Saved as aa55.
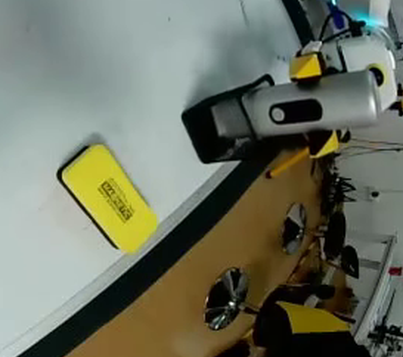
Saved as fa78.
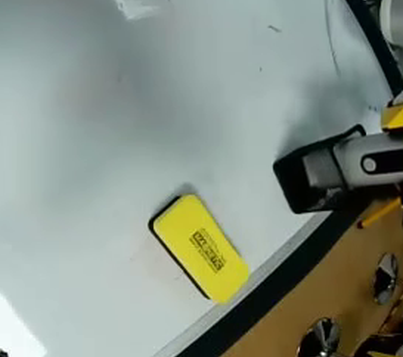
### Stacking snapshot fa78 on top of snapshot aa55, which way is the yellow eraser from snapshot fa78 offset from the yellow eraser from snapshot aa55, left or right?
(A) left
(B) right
(B) right

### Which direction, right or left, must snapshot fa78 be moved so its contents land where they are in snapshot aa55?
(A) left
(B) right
(A) left

